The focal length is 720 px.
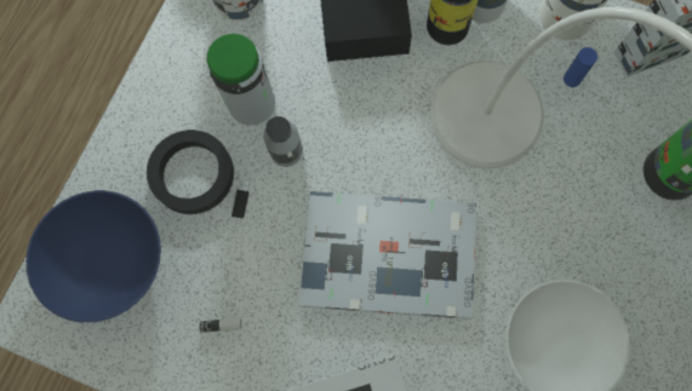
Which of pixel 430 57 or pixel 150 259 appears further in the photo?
pixel 430 57

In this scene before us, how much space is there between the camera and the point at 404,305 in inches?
35.07

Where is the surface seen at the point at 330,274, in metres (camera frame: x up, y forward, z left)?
(-0.098, 0.903, 0.019)

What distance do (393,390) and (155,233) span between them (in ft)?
1.117

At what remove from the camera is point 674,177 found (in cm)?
86.6

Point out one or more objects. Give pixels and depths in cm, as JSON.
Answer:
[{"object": "jar", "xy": [241, 79], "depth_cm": 82.9}, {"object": "cylinder", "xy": [581, 67], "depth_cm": 91.1}]

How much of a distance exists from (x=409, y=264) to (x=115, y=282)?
36.9 cm

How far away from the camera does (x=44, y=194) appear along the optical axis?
1.810 metres

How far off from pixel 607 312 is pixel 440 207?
242 mm

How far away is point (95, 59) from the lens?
1.894 m

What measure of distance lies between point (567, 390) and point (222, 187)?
494mm

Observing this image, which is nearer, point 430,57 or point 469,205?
point 469,205

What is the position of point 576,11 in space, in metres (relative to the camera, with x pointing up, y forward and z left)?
(0.236, 0.913, -0.295)

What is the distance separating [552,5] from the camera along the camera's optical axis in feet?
3.089

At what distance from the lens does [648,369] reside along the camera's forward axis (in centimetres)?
87.8

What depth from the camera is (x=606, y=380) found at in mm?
857

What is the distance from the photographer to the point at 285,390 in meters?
0.886

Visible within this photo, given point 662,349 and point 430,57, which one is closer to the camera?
point 662,349
